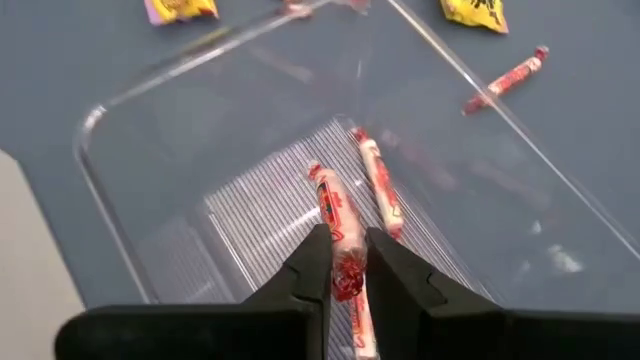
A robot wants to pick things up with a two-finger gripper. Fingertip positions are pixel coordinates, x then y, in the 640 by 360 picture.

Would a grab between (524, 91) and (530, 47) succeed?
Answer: No

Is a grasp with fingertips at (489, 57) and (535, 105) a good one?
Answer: Yes

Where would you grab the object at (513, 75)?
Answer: [[491, 54], [541, 100]]

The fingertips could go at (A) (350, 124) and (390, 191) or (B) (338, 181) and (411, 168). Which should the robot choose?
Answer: B

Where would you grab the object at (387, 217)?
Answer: [[354, 189], [401, 178]]

